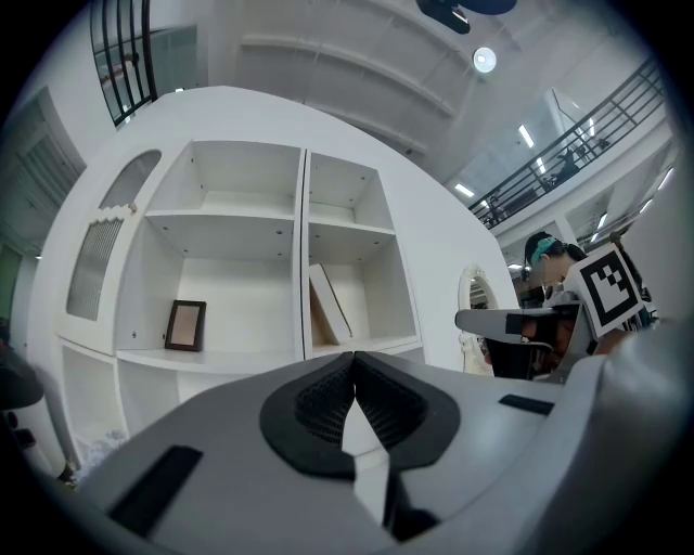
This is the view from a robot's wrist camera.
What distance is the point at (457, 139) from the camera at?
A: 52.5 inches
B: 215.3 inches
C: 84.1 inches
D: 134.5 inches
D
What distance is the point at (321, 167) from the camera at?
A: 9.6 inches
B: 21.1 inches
B
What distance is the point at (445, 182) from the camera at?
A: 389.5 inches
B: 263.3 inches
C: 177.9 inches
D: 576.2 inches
C
